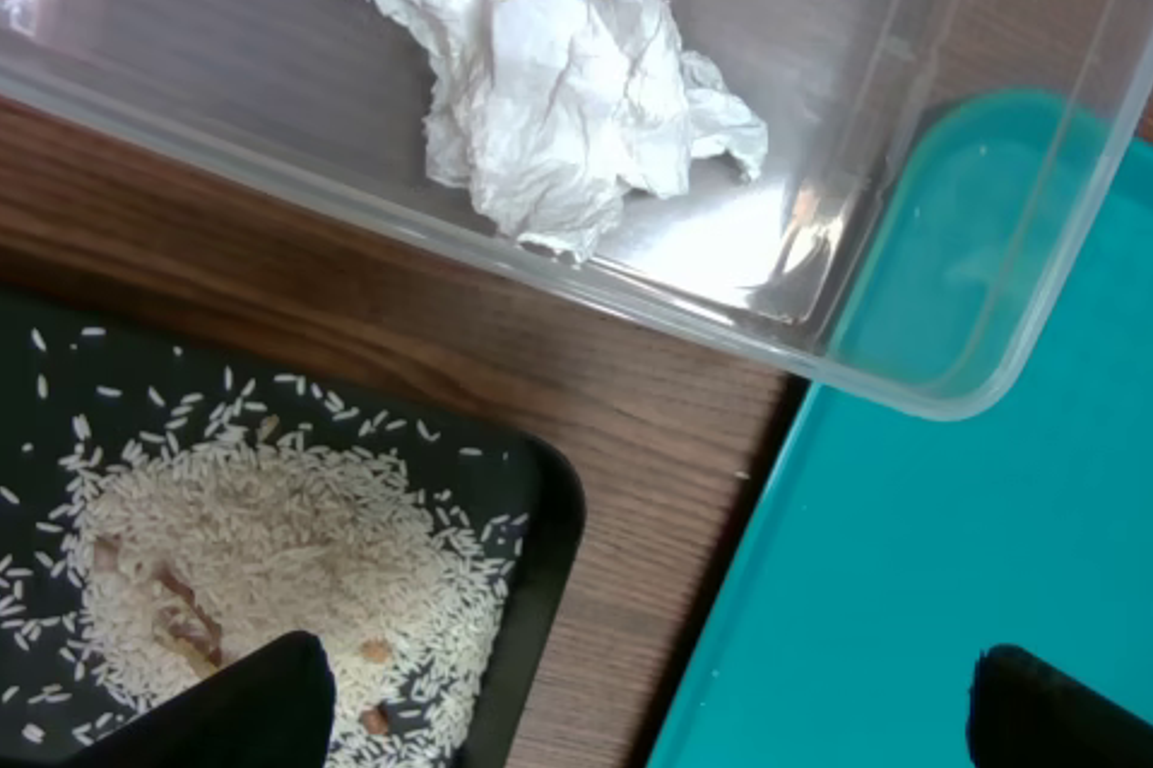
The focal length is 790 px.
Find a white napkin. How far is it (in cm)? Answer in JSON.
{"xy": [581, 109], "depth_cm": 21.3}
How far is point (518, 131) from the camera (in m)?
0.212
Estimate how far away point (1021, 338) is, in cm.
17.8
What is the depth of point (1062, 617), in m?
0.321
